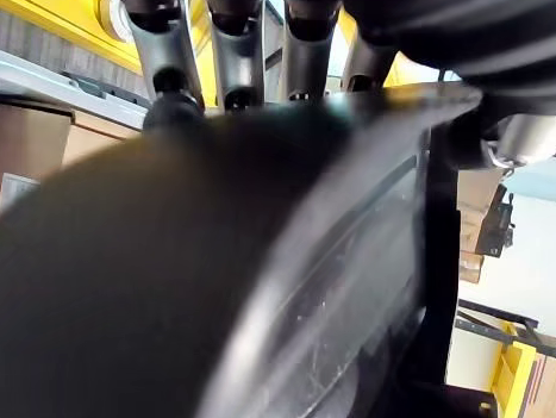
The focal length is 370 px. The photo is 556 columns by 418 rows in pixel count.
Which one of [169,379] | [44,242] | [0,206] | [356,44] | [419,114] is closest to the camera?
[169,379]

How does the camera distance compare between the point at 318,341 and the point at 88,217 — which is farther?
the point at 318,341

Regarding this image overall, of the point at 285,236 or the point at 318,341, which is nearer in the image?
the point at 285,236

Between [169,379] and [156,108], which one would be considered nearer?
[169,379]

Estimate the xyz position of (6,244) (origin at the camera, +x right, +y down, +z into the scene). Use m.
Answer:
(-0.051, 0.007, 0.070)

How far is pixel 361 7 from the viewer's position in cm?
6.4

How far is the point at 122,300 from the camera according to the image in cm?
5.8

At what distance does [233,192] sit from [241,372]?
0.031 meters

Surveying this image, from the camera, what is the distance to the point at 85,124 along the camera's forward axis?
0.965ft

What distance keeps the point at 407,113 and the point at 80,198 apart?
7.9cm

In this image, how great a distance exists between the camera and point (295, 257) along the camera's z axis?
0.072 m

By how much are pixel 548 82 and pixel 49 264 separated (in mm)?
93

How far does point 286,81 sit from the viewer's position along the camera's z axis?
0.132 m

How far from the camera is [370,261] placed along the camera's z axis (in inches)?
4.61

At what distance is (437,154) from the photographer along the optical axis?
125 mm

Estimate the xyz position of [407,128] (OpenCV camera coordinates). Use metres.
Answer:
(0.034, -0.021, 0.097)

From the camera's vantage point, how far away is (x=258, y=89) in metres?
0.136

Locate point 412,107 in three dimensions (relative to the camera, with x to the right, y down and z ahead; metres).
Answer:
(0.034, -0.026, 0.096)

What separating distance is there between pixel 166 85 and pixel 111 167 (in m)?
0.036

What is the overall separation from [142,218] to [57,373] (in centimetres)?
2.8

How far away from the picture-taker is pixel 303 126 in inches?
3.34

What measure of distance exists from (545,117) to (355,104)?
4.3cm

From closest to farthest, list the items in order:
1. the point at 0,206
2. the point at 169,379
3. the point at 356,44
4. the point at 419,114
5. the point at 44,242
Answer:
1. the point at 169,379
2. the point at 44,242
3. the point at 419,114
4. the point at 356,44
5. the point at 0,206
